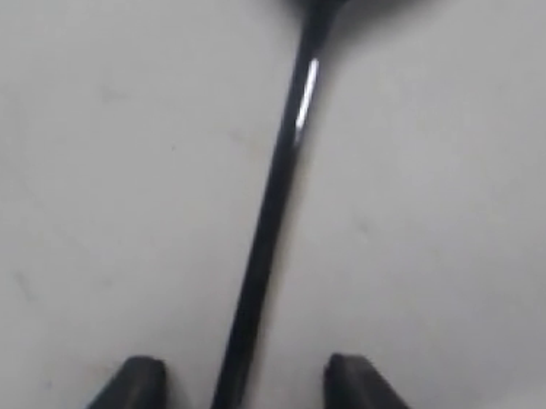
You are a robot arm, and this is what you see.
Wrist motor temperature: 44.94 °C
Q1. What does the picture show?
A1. A close, blurry view of a slim dark handle, possibly a spoon's, between two gripper tips over a pale surface.

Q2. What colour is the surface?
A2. Light grey or off-white

Q3. How much distance separates the camera from the spoon at [275, 204]? No need to be exact.
A3. 11 centimeters

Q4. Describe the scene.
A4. A long, thin, shiny dark handle runs from the bottom up to a wider, blurry dark part at the top edge. It lies against a pale, slightly marked surface. Two dark gripper tips show at the bottom, one on each side of the handle.

Q5. For the log: distance between the spoon at [275, 204] and the surface at [50, 226]? No need to be exact.
A5. 4 centimeters

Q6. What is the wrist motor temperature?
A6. 44.94 °C

